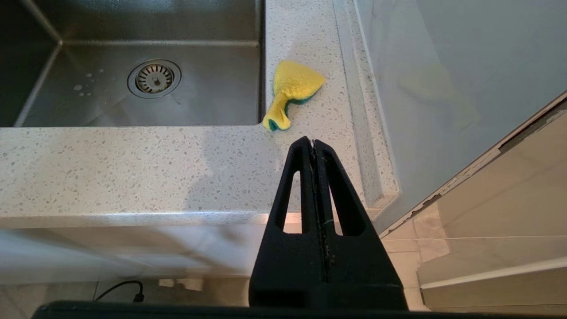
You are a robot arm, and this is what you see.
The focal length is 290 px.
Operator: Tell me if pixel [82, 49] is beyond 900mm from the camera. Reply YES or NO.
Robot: NO.
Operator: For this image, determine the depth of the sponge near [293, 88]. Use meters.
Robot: Around 0.338m.
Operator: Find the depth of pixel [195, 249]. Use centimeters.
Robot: Around 40.9cm.
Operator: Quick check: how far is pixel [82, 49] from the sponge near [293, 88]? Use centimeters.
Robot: Around 61.3cm.
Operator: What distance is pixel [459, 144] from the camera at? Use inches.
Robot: Around 7.1in.
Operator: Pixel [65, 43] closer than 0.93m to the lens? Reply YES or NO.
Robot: YES.
